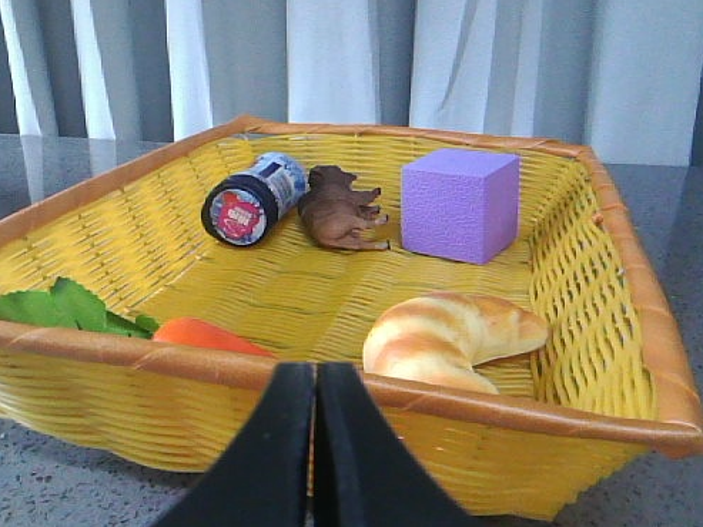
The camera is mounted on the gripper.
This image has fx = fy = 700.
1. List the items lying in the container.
carrot, croissant, purple cube, brown animal figure, dark-capped bottle or jar
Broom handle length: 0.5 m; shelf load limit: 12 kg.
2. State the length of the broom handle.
0.5 m
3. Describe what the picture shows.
A yellow woven basket with a brown rim sits on a speckled grey surface, holding toy-like food, a purple block, a brown animal figure and a small container, with pale curtains behind.
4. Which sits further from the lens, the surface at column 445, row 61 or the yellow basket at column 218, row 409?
the surface at column 445, row 61
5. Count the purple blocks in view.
one
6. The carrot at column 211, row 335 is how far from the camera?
27.3 centimeters
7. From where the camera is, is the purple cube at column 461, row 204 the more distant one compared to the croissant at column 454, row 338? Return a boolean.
true
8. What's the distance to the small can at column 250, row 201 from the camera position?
46.0 centimeters
